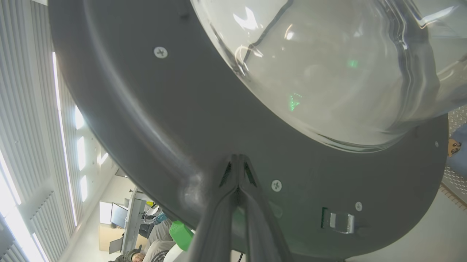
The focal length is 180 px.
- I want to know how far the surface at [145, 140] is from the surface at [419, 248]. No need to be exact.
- Approximately 0.63 metres
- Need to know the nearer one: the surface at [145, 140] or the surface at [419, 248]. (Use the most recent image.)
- The surface at [145, 140]
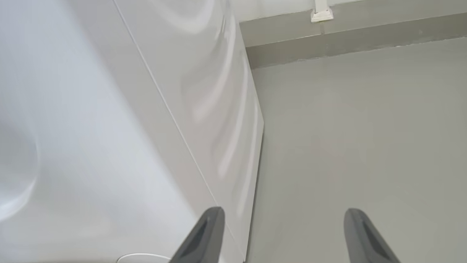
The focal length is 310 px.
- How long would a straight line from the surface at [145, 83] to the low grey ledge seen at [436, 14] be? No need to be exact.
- Approximately 0.96 metres
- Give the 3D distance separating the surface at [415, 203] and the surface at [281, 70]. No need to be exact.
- Approximately 0.64 metres
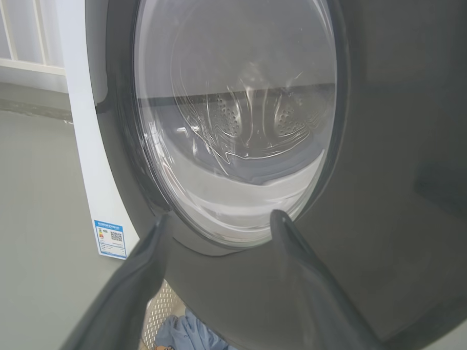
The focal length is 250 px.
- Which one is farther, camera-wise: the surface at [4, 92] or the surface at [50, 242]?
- The surface at [4, 92]
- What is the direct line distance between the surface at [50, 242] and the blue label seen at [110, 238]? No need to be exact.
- Approximately 0.21 metres
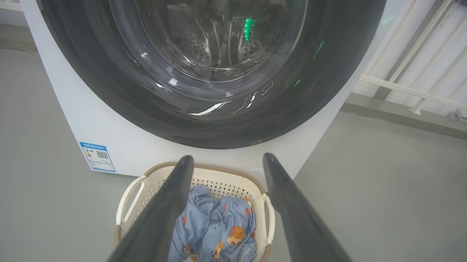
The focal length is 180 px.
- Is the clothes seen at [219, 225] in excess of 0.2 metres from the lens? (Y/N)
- Y
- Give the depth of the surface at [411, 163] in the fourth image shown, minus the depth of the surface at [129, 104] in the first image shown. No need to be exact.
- 0.83 metres
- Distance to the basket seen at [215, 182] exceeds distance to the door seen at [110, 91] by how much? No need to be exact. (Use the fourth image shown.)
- Approximately 0.17 metres
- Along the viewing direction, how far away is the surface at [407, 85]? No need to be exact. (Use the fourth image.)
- Approximately 1.31 metres
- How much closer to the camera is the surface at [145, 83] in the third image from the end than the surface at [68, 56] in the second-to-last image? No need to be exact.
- 0.10 metres
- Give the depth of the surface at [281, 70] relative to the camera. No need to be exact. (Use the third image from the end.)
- Approximately 1.02 metres
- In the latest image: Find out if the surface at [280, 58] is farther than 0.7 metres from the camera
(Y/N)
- N
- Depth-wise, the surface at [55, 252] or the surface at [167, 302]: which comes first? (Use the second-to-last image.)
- The surface at [167, 302]
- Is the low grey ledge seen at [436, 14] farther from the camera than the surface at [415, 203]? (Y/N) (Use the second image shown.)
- Y
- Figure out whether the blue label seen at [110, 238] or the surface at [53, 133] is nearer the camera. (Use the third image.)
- The blue label seen at [110, 238]
